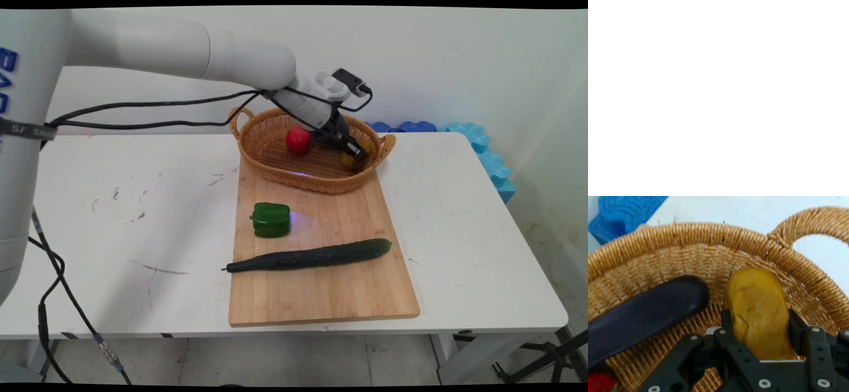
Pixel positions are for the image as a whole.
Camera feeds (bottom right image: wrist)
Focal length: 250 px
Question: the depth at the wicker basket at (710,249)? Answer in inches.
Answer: 8.8

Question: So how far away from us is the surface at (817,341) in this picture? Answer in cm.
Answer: 12.6

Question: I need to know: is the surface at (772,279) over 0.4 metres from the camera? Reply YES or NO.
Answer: NO

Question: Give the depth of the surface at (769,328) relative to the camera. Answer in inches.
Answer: 6.5

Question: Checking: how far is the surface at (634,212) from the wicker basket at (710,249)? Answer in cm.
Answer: 21.6

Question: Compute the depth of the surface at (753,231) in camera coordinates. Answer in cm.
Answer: 20.2

